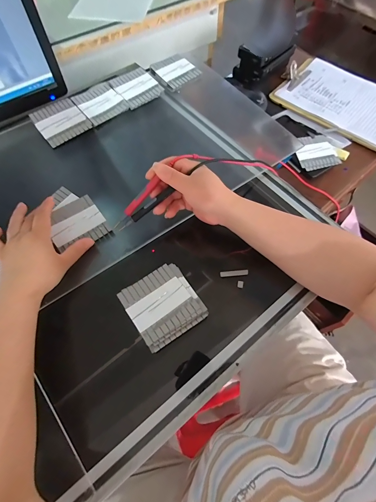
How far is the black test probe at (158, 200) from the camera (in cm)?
35.2
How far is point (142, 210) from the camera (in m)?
0.34
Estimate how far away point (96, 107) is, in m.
0.48
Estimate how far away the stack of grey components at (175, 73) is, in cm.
53.5
